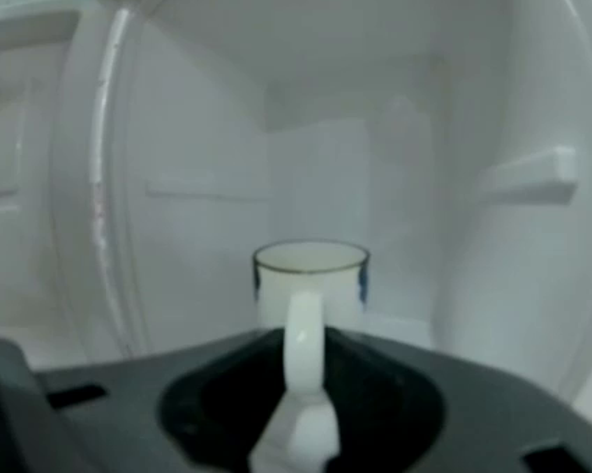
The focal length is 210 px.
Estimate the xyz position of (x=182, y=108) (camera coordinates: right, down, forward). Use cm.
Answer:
(-9.7, -10.8, 14.9)

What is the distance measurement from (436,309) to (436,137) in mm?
165

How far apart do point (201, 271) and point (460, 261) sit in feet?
0.750

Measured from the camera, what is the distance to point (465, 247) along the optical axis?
0.478 feet

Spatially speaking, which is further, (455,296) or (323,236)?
(323,236)

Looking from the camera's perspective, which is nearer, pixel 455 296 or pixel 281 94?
pixel 455 296

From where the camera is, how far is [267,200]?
24.9cm

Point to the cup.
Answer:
[310, 281]

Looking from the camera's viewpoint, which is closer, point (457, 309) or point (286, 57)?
point (457, 309)

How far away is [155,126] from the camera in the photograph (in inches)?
5.28

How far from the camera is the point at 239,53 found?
0.553 ft

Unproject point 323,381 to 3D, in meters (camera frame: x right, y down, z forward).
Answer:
(0.013, 0.072, 0.092)

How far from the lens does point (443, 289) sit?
174 mm

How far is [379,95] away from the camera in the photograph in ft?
0.569

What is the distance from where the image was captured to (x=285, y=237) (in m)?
0.250

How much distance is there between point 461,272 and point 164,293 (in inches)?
9.77

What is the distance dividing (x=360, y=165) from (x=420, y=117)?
7.3cm

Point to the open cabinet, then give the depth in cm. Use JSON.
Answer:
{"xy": [198, 129], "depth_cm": 16.6}

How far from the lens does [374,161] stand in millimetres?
189
